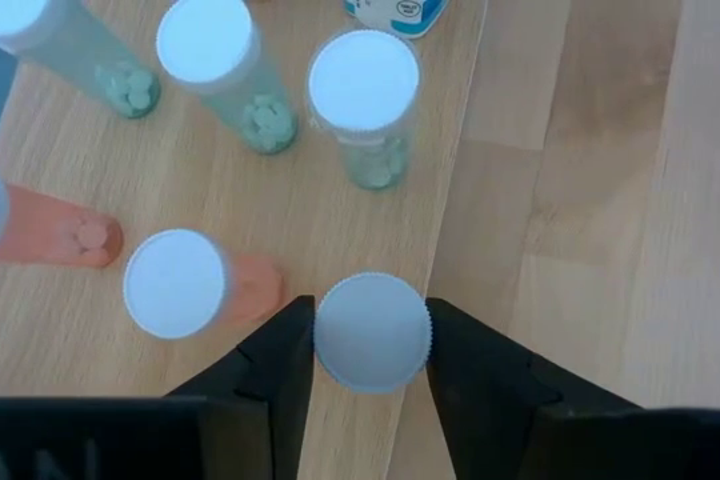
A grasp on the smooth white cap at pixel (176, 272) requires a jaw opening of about 2.6 centimeters.
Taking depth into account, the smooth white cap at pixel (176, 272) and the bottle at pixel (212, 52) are 5.6 centimeters apart.
